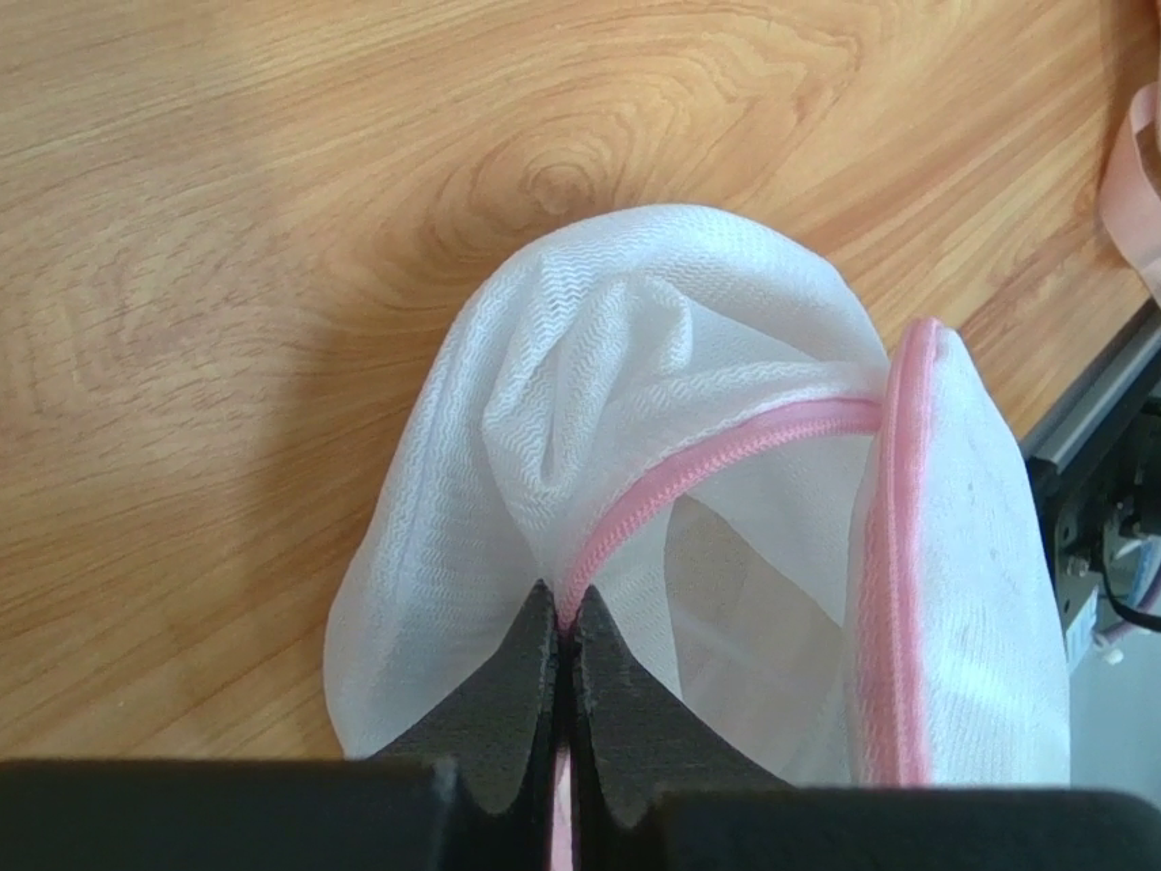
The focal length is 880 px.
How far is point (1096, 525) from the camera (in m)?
0.403
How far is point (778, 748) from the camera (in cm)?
16.6
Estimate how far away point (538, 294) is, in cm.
14.0
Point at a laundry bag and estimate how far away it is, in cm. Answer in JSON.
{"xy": [674, 446], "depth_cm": 13.3}
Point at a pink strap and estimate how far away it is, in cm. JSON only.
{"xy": [1133, 208], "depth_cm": 35.3}
